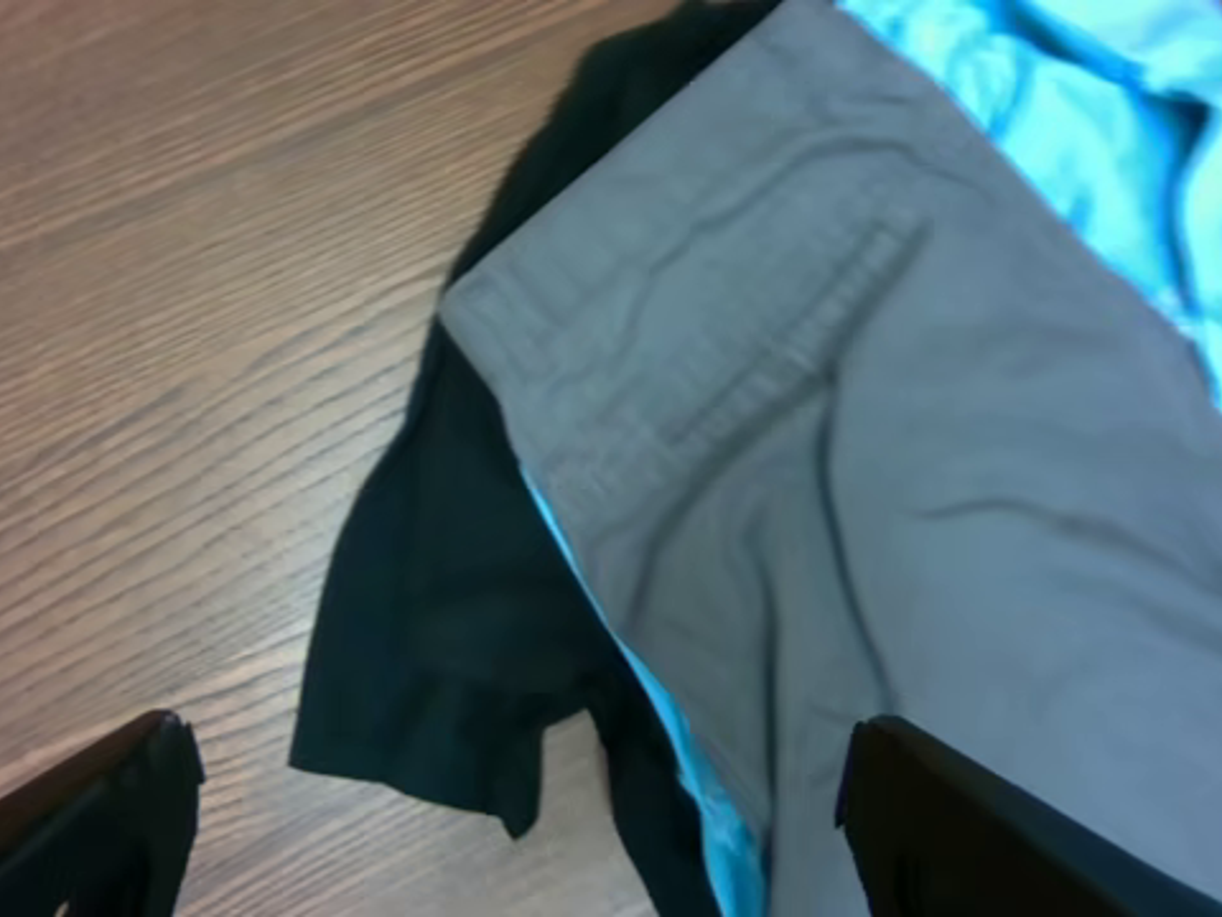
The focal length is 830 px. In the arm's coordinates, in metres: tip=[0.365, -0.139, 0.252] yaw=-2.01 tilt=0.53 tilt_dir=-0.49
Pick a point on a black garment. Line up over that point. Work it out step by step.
Black garment: at (454, 612)
Spot straight below the gripper: (505, 602)
Offset right in the image ≈ -0.020 m
Offset up in the image ≈ -0.005 m
Image right, in the arm's axes = (cos(yaw), sin(yaw)) = (cos(-2.01), sin(-2.01)) = (-0.425, -0.905)
Image up, in the arm's axes = (-sin(yaw), cos(yaw)) = (0.905, -0.425)
Move = offset right * image right + offset up * image up = -0.020 * (-0.425, -0.905) + (-0.005) * (0.905, -0.425) = (0.004, 0.020) m
Goal = tip + move = (0.365, -0.139) + (0.004, 0.020) = (0.369, -0.119) m
Length of the move = sqrt(0.004^2 + 0.020^2) = 0.02040 m
Lined up already (within 0.02 m)? 0.02040 >= 0.02, so no
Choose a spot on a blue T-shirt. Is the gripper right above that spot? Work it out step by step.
Blue T-shirt: at (1088, 128)
Spot straight below the gripper: (505, 602)
Offset right in the image ≈ 0.238 m
Offset up in the image ≈ 0.194 m
Image right, in the arm's axes = (cos(yaw), sin(yaw)) = (cos(-2.01), sin(-2.01)) = (-0.425, -0.905)
Image up, in the arm's axes = (-sin(yaw), cos(yaw)) = (0.905, -0.425)
Move = offset right * image right + offset up * image up = 0.238 * (-0.425, -0.905) + 0.194 * (0.905, -0.425) = (0.074, -0.298) m
Goal = tip + move = (0.365, -0.139) + (0.074, -0.298) = (0.439, -0.437) m
Length of the move = sqrt(0.074^2 + (-0.298)^2) = 0.307 m
Lined up (within 0.02 m)? 0.307 >= 0.02, so no
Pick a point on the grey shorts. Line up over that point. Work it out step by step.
Grey shorts: at (935, 459)
Spot straight below the gripper: (505, 602)
Offset right in the image ≈ 0.168 m
Offset up in the image ≈ 0.057 m
Image right, in the arm's axes = (cos(yaw), sin(yaw)) = (cos(-2.01), sin(-2.01)) = (-0.425, -0.905)
Image up, in the arm's axes = (-sin(yaw), cos(yaw)) = (0.905, -0.425)
Move = offset right * image right + offset up * image up = 0.168 * (-0.425, -0.905) + 0.057 * (0.905, -0.425) = (-0.020, -0.176) m
Goal = tip + move = (0.365, -0.139) + (-0.020, -0.176) = (0.345, -0.315) m
Length of the move = sqrt((-0.020)^2 + (-0.176)^2) = 0.177 m
Lined up already (within 0.02 m)? 0.177 >= 0.02, so no
